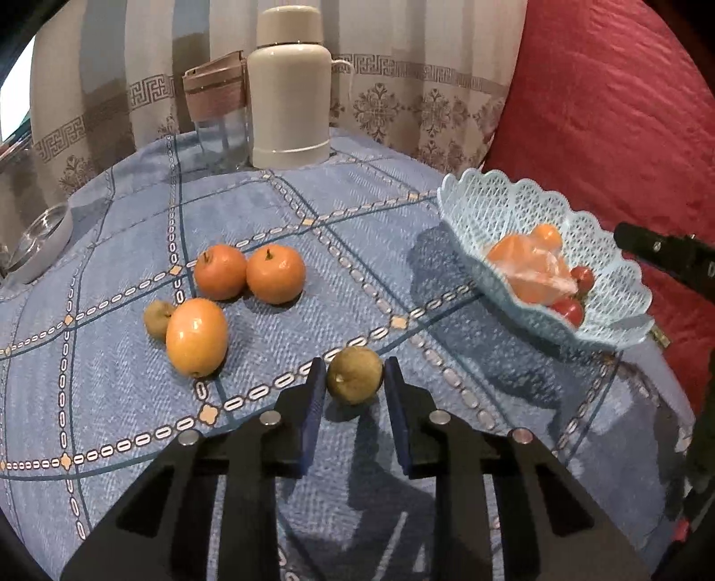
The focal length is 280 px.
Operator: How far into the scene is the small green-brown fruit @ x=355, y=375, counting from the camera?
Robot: Depth: 0.11 metres.
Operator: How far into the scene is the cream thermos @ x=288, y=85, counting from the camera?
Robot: Depth: 0.27 metres.
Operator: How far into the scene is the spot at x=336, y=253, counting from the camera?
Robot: Depth: 0.22 metres.
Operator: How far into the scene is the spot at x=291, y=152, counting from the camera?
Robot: Depth: 0.33 metres.
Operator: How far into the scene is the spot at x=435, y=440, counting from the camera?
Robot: Depth: 0.07 metres.
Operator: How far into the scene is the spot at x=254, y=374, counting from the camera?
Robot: Depth: 0.14 metres.
